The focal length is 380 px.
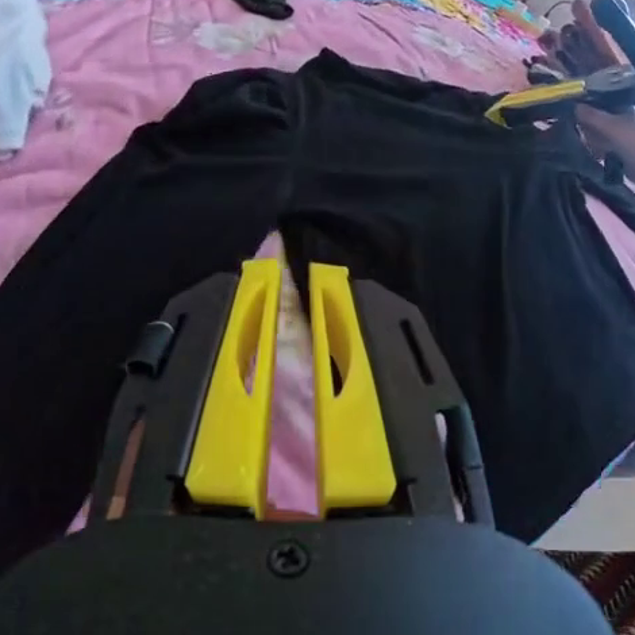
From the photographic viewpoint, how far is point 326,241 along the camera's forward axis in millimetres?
317

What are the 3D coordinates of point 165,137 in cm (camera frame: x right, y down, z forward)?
(-14.4, -16.6, 31.1)

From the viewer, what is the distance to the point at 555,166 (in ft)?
1.588

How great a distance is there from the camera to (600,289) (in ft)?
1.339

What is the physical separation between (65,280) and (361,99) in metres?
0.406

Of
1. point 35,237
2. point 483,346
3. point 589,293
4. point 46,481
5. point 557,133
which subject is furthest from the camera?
point 557,133

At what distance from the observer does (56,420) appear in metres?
0.205

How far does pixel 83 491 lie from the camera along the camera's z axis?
196 mm

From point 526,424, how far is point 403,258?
18.8cm

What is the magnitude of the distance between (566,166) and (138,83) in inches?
24.69

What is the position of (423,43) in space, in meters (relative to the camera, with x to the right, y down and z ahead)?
(0.211, -0.514, 0.586)

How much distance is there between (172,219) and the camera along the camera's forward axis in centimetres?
28.3

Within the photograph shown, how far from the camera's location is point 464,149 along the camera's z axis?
44.4 cm

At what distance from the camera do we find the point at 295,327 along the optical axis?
0.919ft

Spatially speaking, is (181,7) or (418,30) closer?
(181,7)

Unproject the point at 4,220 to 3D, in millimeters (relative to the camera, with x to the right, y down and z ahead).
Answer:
(-263, -72, 244)

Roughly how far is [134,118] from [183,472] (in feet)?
1.250

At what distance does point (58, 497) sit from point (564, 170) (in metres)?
0.698

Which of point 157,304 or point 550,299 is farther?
point 550,299

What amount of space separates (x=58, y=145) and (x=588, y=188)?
28.78 inches

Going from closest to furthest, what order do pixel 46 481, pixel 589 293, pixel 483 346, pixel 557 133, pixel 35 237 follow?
pixel 46 481, pixel 35 237, pixel 483 346, pixel 589 293, pixel 557 133

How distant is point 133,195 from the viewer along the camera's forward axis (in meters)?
0.282

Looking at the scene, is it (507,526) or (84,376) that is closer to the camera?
(84,376)
